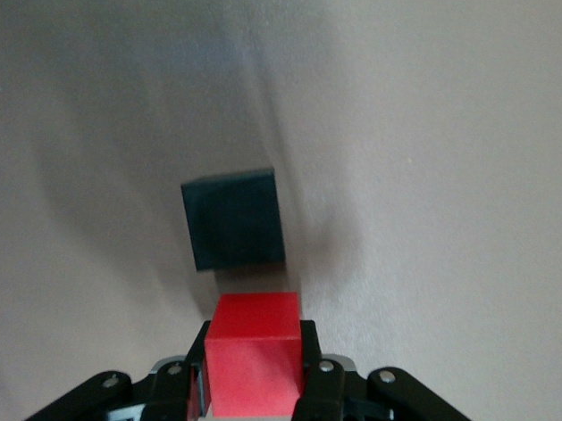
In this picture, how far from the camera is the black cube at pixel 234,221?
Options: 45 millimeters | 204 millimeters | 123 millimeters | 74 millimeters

123 millimeters

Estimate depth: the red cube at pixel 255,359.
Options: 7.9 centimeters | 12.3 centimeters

12.3 centimeters

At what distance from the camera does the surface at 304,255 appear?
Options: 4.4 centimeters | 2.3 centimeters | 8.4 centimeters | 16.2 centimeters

16.2 centimeters

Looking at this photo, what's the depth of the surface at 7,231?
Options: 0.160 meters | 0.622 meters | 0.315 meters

0.160 meters

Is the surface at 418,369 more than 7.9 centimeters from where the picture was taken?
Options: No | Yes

Yes

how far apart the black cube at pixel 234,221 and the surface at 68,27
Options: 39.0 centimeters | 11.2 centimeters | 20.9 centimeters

11.2 centimeters

